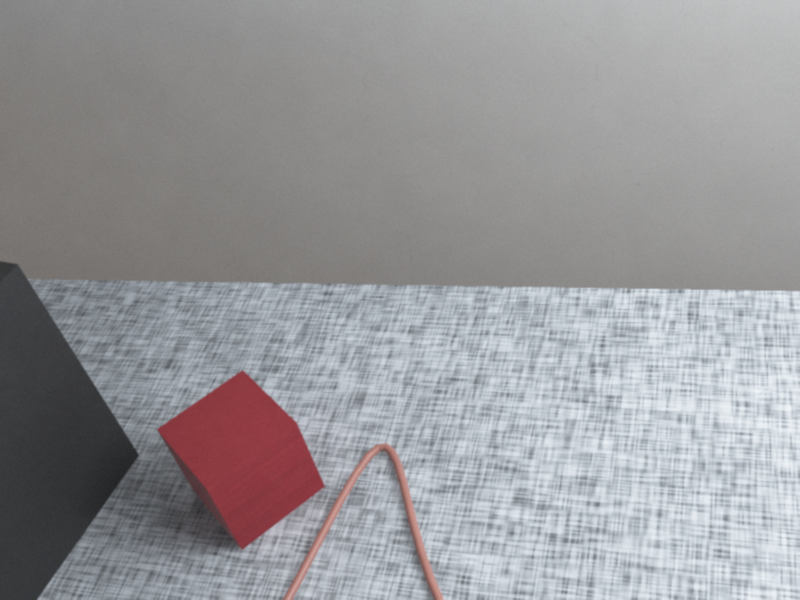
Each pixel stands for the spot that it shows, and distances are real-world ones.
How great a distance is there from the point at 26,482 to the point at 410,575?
6.24 inches

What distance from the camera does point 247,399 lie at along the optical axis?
405 mm

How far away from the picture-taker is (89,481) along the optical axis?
1.402 feet

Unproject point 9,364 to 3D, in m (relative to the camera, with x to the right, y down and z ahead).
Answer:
(-0.151, 0.025, 0.378)

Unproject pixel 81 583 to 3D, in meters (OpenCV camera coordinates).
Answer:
(-0.133, 0.118, 0.409)

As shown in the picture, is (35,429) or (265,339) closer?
(35,429)

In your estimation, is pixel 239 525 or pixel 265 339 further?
pixel 265 339

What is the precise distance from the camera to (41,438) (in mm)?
398

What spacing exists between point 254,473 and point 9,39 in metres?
0.479

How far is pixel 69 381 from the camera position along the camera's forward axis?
0.408 metres

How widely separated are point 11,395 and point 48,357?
0.073 ft

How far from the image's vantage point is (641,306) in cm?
45.6

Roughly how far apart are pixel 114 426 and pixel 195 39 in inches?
13.33

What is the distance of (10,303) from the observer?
1.229 ft

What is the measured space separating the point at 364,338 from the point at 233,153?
315 mm

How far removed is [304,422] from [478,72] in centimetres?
29.8

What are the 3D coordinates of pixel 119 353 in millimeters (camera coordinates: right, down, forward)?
(-146, 28, 510)

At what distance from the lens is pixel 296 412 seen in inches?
17.86

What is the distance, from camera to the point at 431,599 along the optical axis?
36.9cm

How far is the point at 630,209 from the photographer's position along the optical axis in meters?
0.690
